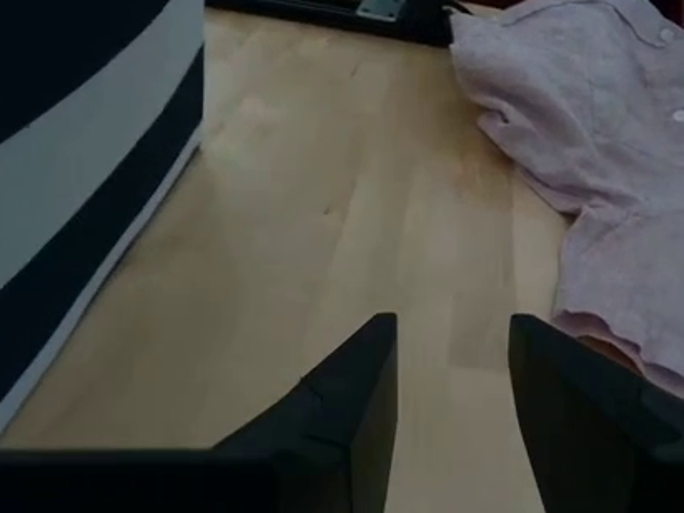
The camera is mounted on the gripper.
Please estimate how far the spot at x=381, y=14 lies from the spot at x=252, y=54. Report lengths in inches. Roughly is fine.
roughly 7 inches
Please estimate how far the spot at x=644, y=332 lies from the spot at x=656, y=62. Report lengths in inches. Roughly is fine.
roughly 12 inches
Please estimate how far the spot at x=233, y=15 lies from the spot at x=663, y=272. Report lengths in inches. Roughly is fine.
roughly 22 inches
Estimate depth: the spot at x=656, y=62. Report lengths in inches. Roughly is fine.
roughly 19 inches
